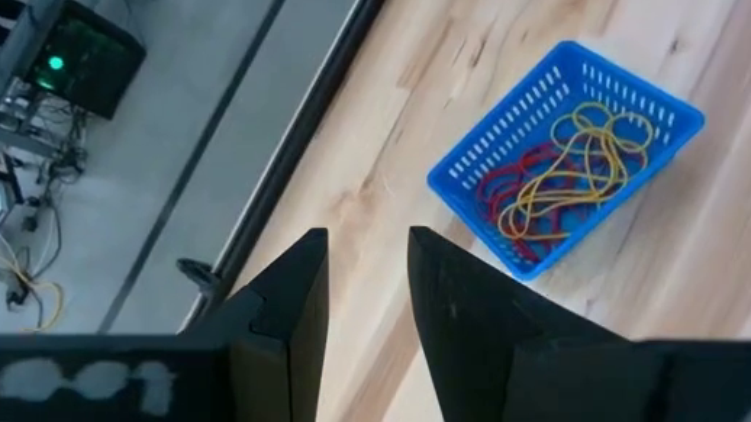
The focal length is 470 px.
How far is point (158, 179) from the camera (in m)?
2.21
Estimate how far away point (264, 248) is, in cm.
53.1
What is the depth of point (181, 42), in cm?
251.2
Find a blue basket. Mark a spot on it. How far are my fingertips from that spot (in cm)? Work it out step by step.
Where the fingertips would meet: at (372, 249), depth ≈ 11.0 cm
Blue basket: at (573, 77), depth ≈ 37.3 cm
Forward = object depth - fingertip depth = 37.3 - 11.0 = 26.3 cm
Right of the fingertips ≈ 18.5 cm
Down from the fingertips ≈ -9.1 cm
Straight-line distance = √(forward² + right² + down²) = √(26.3² + 18.5² + (-9.1)²) = 33.4 cm
